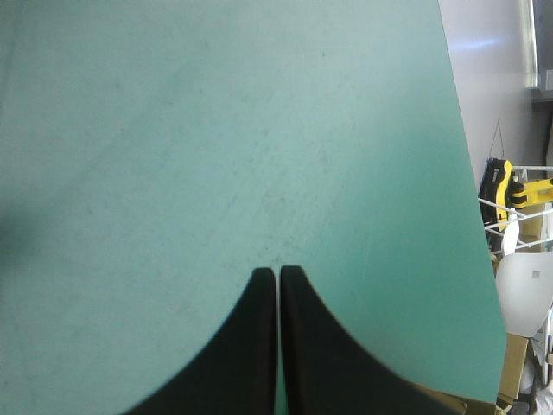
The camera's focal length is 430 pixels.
[request] Need depth of the surface at (95, 130) from the camera. Answer in inches.
[reply] Approximately 6 inches.
[request] How far does the camera sit from the surface at (449, 355), in inches?
[reply] Approximately 24 inches.
[request] Along the viewing direction, how far away is the surface at (139, 158), in inches?
[reply] The camera is 7 inches from the surface at (139, 158).
[request] At what distance from the camera does the surface at (51, 395) appear, in inches?
[reply] Somewhere near 6 inches.
[request] Is the surface at (162, 60) or is the surface at (372, 381) the farther one from the camera?
[reply] The surface at (162, 60) is more distant.
[request] How far does the surface at (372, 381) sit from the surface at (139, 158), in inches?
[reply] 6 inches
